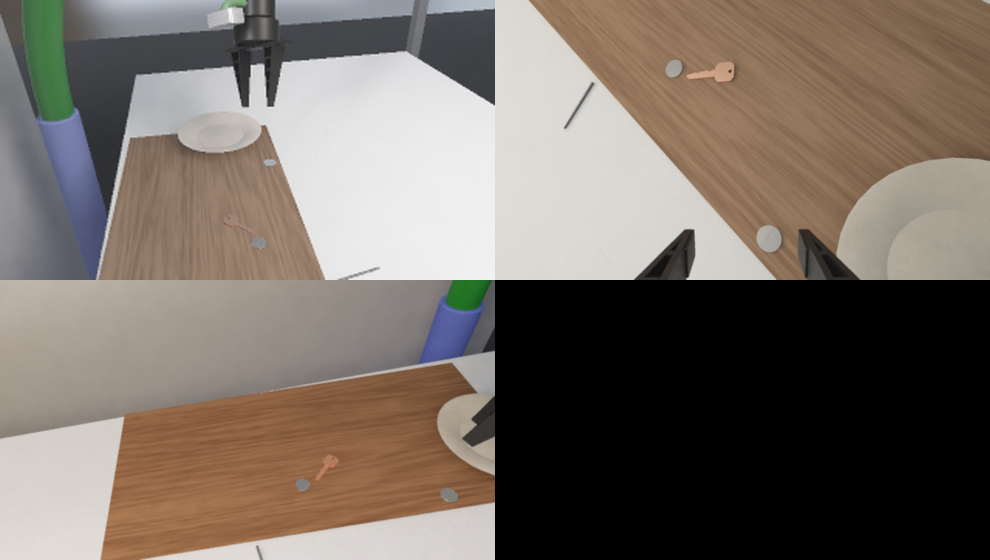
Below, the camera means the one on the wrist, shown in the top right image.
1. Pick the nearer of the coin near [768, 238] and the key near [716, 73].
the coin
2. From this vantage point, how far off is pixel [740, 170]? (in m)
0.263 m
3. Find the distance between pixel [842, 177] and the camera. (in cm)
23.4 cm
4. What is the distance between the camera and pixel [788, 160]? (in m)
0.251 m
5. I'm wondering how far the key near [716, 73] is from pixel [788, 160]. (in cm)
11.7 cm
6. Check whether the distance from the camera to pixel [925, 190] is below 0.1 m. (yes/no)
no
